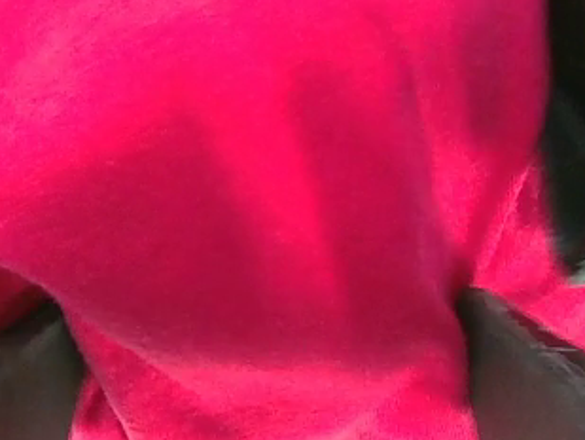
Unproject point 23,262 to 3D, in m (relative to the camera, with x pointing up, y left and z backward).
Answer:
(-0.006, 0.039, -0.105)

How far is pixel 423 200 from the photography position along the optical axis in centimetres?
12.4

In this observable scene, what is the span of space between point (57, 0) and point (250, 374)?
66mm

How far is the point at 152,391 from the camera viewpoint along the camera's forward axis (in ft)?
0.410

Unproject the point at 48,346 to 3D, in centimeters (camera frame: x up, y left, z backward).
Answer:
(-2.0, 4.0, -11.9)

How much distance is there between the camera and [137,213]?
0.108 m

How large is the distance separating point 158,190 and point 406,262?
0.142 feet

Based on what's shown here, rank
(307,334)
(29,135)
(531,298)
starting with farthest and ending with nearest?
(531,298), (307,334), (29,135)

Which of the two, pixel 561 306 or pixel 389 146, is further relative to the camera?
pixel 561 306

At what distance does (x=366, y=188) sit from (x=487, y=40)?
0.033 meters

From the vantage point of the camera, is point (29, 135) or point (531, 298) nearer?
point (29, 135)

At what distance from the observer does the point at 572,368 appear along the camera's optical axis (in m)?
0.100

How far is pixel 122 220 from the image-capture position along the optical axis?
4.24 inches

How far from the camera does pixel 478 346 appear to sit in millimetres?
131

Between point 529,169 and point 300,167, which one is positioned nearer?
point 300,167

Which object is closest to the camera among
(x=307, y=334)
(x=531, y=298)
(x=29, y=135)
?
(x=29, y=135)

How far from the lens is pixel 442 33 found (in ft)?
0.386

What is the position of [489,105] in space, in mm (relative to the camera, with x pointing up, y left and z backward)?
(20, -34, -127)

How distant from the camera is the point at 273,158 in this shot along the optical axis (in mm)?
112

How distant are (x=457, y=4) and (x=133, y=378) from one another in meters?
0.081

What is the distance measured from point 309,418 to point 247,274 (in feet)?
0.105

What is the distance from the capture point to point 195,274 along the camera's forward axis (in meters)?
0.114

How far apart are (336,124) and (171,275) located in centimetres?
3.4
